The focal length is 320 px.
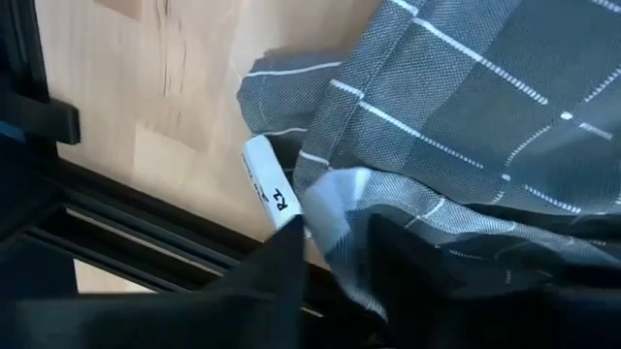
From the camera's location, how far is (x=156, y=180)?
183 millimetres

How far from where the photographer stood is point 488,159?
0.110 meters

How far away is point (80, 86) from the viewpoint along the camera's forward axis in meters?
0.158

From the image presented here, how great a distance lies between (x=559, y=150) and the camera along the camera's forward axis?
0.353 ft

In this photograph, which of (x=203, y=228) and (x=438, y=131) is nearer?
(x=438, y=131)

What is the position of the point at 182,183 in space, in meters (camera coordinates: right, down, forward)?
(-0.074, 0.005, 0.181)

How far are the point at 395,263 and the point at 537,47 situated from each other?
0.256 feet

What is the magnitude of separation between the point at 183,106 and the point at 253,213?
0.069m

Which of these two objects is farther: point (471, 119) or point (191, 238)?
point (191, 238)

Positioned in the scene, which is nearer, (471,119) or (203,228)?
(471,119)

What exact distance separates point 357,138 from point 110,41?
123 millimetres

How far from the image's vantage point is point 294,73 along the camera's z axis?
0.118m

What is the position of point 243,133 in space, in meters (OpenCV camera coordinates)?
(-0.033, -0.021, 0.155)

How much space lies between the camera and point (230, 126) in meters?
0.155

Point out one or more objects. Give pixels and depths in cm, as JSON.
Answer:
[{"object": "white label", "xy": [267, 179], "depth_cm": 11.7}]

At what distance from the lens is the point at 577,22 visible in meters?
0.092

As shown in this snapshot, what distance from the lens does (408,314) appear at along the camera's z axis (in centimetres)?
7.2

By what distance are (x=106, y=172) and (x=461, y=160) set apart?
0.192 metres
